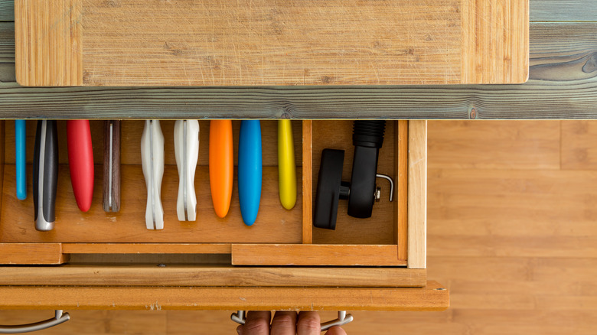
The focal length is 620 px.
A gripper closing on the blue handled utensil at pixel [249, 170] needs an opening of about 2 cm.
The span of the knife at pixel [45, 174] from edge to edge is 2 cm.
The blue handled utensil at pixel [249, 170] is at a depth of 58 cm.
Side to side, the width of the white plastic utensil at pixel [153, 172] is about 2 cm.
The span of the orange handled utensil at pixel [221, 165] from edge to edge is 2 cm.
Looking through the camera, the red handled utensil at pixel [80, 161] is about 57 cm away.
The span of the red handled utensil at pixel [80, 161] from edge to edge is 2 cm.
